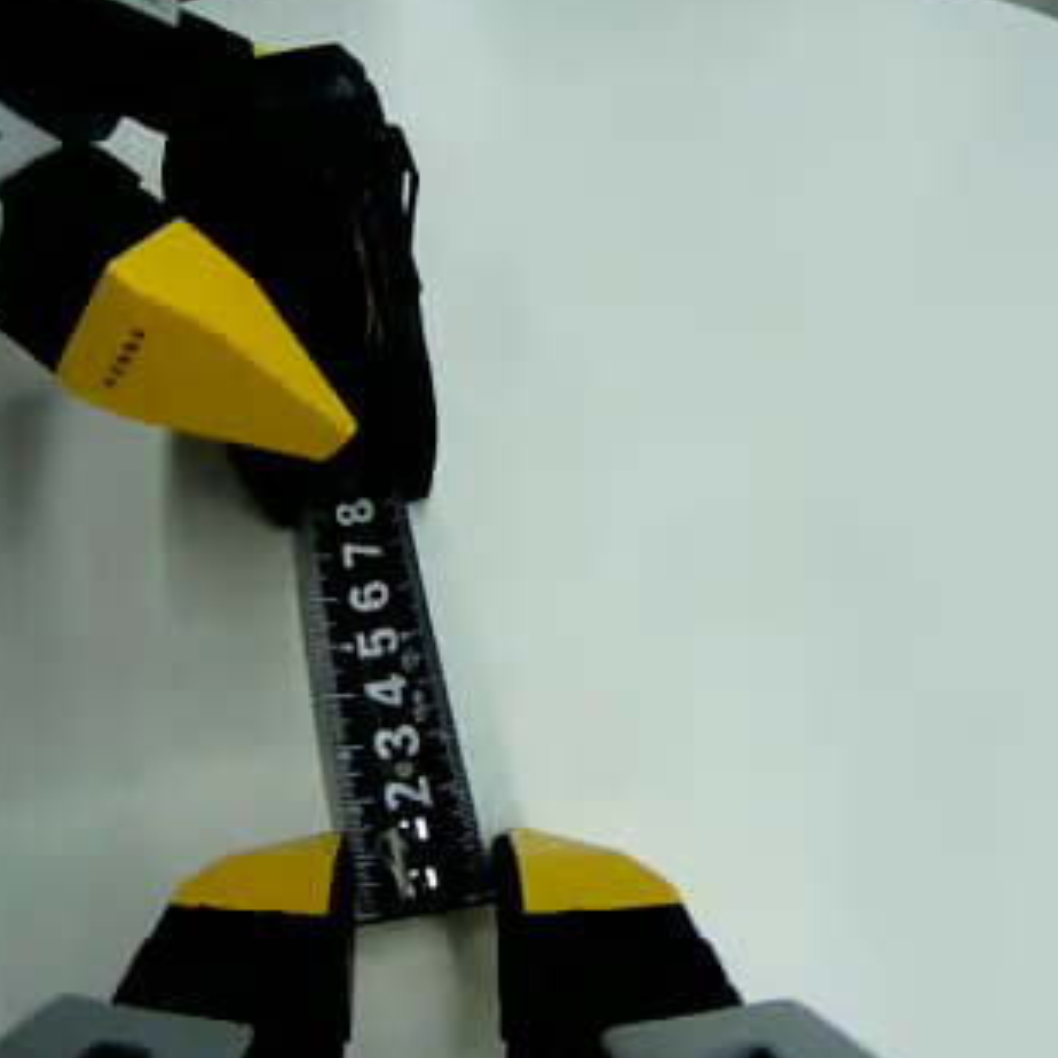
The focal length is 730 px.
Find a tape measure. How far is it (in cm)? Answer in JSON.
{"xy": [400, 788], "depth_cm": 11.7}
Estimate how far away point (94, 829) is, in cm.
13.1
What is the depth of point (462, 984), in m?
0.112
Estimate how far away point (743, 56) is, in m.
0.294
